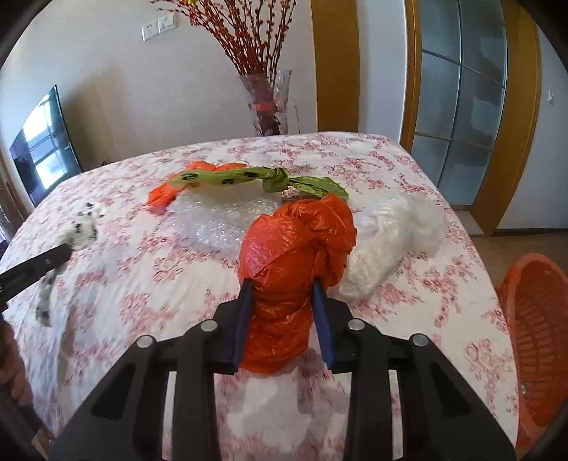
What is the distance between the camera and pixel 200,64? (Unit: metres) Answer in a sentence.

The range from the camera to pixel 200,64 is 0.615 m.

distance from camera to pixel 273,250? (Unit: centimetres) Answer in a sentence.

From the lens, pixel 273,250 is about 11.3 cm away.

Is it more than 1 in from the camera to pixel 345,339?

Yes.

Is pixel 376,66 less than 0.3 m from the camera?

No.

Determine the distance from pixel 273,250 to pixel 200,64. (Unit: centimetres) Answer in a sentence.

The estimated distance from pixel 200,64 to pixel 273,250 is 88.7 cm.

